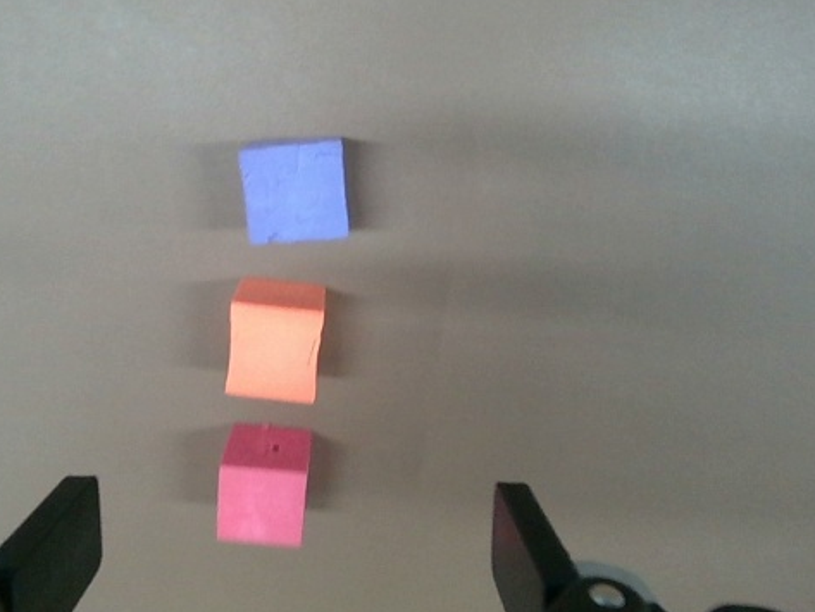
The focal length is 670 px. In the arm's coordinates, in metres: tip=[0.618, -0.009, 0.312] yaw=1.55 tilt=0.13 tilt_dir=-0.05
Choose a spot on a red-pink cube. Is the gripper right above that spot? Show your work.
Red-pink cube: at (264, 483)
Where the gripper would land: (326, 259)
Gap right in the picture ≈ -0.045 m
Gap up in the picture ≈ -0.145 m
Picture right, in the arm's axes = (cos(yaw), sin(yaw)) = (cos(1.55), sin(1.55)) = (0.021, 1.000)
Picture up, in the arm's axes = (-sin(yaw), cos(yaw)) = (-1.000, 0.021)
Move = gap right × picture right + gap up × picture up = -0.045 × (0.021, 1.000) + (-0.145) × (-1.000, 0.021) = (0.144, -0.048) m
Target = tip + move = (0.618, -0.009) + (0.144, -0.048) = (0.762, -0.057) m
Length of the move = √(0.144² + (-0.048)²) = 0.152 m
Lined up (within 0.02 m)? 0.152 ≥ 0.02, so no
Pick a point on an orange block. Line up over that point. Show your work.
Orange block: at (278, 342)
Where the gripper would land: (326, 259)
Gap right in the picture ≈ -0.031 m
Gap up in the picture ≈ -0.043 m
Picture right, in the arm's axes = (cos(yaw), sin(yaw)) = (cos(1.55), sin(1.55)) = (0.021, 1.000)
Picture up, in the arm's axes = (-sin(yaw), cos(yaw)) = (-1.000, 0.021)
Move = gap right × picture right + gap up × picture up = -0.031 × (0.021, 1.000) + (-0.043) × (-1.000, 0.021) = (0.042, -0.032) m
Target = tip + move = (0.618, -0.009) + (0.042, -0.032) = (0.660, -0.041) m
Length of the move = √(0.042² + (-0.032)²) = 0.053 m
Lined up to begin with (within 0.02 m)? 0.053 ≥ 0.02, so no
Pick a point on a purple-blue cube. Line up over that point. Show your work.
Purple-blue cube: at (295, 192)
Where the gripper would land: (326, 259)
Gap right in the picture ≈ -0.016 m
Gap up in the picture ≈ 0.055 m
Picture right, in the arm's axes = (cos(yaw), sin(yaw)) = (cos(1.55), sin(1.55)) = (0.021, 1.000)
Picture up, in the arm's axes = (-sin(yaw), cos(yaw)) = (-1.000, 0.021)
Move = gap right × picture right + gap up × picture up = -0.016 × (0.021, 1.000) + 0.055 × (-1.000, 0.021) = (-0.055, -0.015) m
Target = tip + move = (0.618, -0.009) + (-0.055, -0.015) = (0.563, -0.024) m
Length of the move = √((-0.055)² + (-0.015)²) = 0.057 m
Lined up to begin with (within 0.02 m)? 0.057 ≥ 0.02, so no
